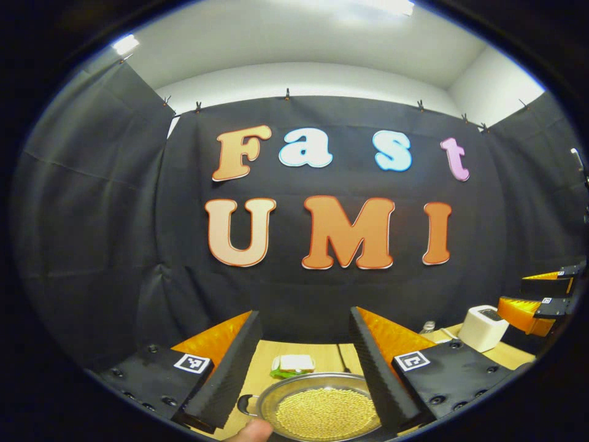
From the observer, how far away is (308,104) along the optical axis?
0.83 meters

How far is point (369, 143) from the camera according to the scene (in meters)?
0.74

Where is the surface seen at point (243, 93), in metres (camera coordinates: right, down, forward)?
(-0.458, -1.291, 1.329)

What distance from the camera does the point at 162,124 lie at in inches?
30.71

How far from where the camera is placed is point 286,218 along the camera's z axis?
2.365 feet

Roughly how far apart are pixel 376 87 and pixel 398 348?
1746 mm

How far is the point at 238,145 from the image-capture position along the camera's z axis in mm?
808

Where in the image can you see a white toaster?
(482, 327)

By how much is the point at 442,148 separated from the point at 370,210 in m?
0.58

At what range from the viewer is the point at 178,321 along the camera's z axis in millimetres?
655

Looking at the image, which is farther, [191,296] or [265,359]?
[191,296]

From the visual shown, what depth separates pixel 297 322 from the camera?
67.5cm

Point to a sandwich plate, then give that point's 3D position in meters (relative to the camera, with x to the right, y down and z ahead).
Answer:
(293, 364), at (-0.006, 0.484, 0.426)

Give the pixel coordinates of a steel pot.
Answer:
(320,408)

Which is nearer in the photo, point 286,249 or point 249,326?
point 249,326

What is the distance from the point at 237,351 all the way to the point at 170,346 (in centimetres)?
88.9

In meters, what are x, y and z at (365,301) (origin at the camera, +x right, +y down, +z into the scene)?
(0.268, 0.346, 0.646)

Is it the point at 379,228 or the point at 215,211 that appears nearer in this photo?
the point at 379,228

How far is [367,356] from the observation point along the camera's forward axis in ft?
0.23

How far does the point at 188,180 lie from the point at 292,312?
799 mm
